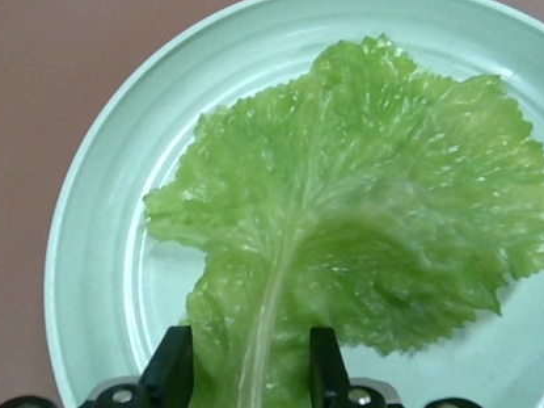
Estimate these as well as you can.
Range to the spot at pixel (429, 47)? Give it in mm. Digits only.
188
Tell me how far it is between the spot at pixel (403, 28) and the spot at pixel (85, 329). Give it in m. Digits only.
0.153
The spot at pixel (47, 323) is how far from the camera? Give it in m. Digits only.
0.148
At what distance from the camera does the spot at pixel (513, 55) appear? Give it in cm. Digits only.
17.9
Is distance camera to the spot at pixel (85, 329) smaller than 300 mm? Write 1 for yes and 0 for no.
1
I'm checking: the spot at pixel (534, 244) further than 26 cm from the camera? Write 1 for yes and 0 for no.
0
